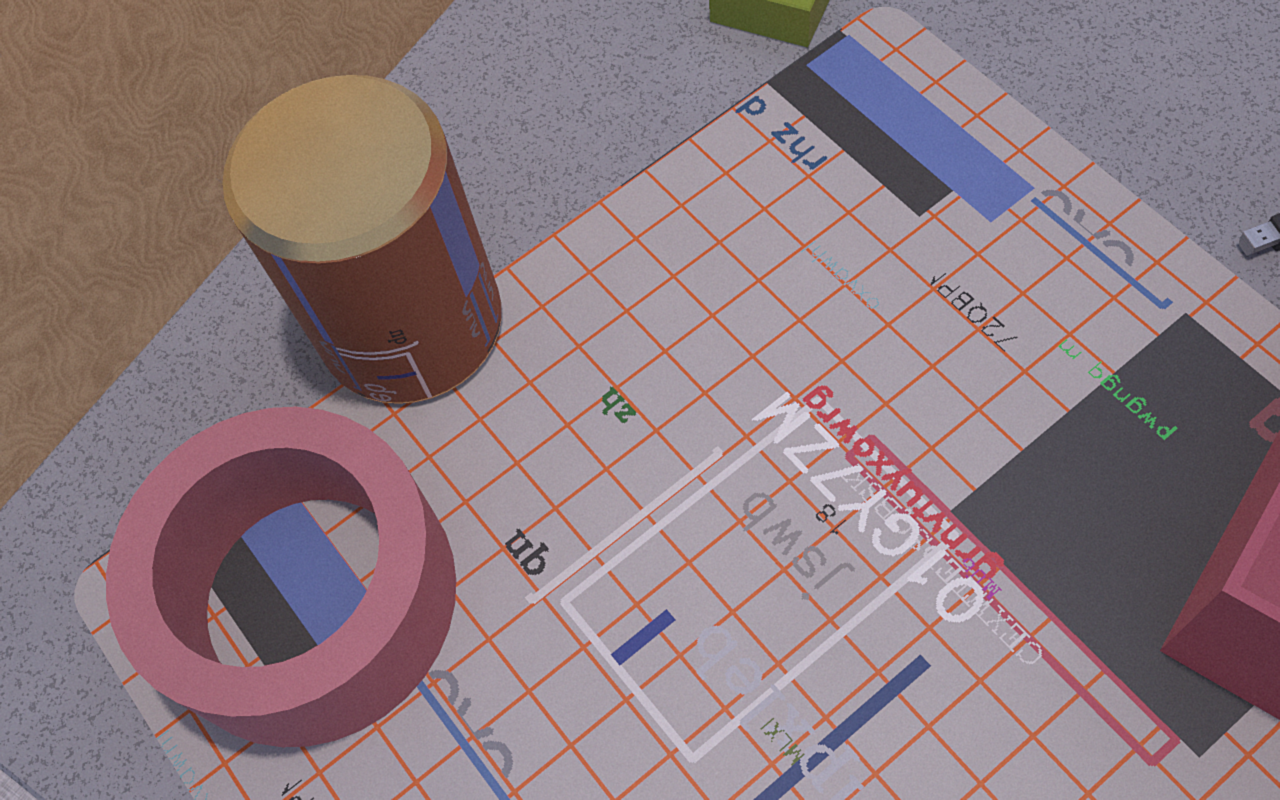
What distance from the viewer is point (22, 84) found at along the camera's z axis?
2.106 feet

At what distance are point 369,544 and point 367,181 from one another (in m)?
0.14

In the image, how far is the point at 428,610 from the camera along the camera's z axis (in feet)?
1.43

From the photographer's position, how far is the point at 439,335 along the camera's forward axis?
1.532 feet

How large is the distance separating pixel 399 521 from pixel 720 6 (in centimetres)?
27.5

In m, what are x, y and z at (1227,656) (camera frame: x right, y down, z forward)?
(0.186, 0.081, 0.412)

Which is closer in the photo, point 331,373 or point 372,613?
point 372,613

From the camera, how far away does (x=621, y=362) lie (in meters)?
0.50

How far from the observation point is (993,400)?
484mm

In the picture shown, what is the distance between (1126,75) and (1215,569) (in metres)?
0.23

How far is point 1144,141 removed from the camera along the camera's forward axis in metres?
0.53

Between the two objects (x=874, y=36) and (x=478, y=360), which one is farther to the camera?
(x=874, y=36)

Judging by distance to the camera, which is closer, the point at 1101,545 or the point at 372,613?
the point at 372,613

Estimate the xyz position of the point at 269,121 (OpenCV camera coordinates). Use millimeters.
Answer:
(-122, -92, 430)

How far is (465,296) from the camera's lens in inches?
18.35

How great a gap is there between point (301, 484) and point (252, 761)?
0.321ft

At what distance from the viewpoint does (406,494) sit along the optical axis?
43.4 cm
